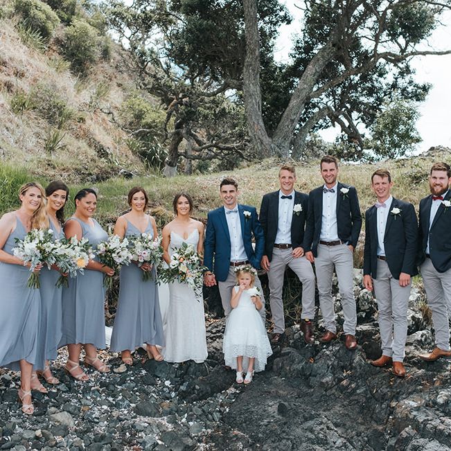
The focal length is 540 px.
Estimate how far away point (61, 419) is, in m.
5.52
